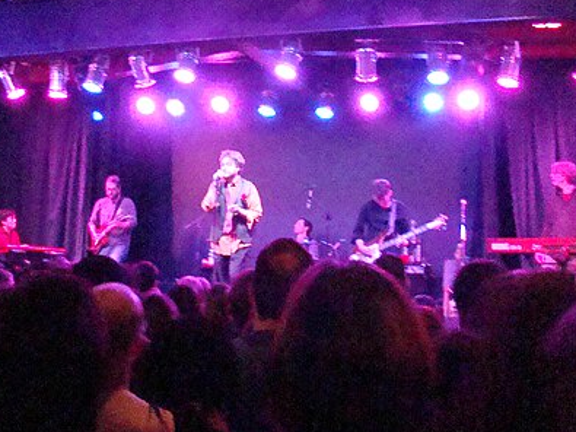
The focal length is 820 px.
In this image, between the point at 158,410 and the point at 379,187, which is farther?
the point at 379,187

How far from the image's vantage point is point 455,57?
9301mm

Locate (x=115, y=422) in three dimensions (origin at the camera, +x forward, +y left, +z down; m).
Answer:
(2.22, 0.47, 0.57)

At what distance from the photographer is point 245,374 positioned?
280 centimetres

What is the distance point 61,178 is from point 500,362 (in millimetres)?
11323

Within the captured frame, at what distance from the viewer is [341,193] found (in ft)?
39.9

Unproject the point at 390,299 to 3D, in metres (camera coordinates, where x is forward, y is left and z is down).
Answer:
(1.48, -0.18, 0.15)

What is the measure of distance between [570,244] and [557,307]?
6484 mm

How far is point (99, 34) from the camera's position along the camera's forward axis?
308 inches

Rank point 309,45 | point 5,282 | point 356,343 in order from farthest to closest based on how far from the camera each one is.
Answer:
point 309,45, point 5,282, point 356,343

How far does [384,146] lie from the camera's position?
12.0m

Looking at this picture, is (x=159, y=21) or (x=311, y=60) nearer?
(x=159, y=21)

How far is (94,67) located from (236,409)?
22.4 ft

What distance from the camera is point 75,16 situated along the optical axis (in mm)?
7927

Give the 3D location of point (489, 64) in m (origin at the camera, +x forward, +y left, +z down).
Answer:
(9.40, -2.29, -1.72)

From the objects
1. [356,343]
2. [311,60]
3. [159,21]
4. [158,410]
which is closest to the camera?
[356,343]

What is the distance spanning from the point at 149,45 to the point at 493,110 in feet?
16.8

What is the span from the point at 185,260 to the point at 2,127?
3.56 meters

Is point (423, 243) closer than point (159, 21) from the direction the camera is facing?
No

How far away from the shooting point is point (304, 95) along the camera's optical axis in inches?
477

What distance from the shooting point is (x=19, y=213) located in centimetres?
1253

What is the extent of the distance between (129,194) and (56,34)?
475 centimetres

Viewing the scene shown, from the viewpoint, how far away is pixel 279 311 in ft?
10.3
